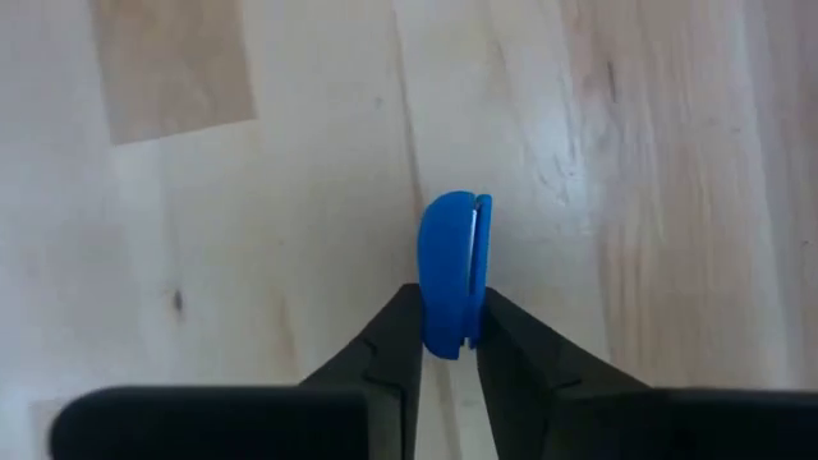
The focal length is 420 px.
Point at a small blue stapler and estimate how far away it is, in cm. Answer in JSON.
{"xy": [453, 271], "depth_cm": 9.4}
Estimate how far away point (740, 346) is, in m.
0.106
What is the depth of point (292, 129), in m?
0.118
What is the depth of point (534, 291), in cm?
11.2
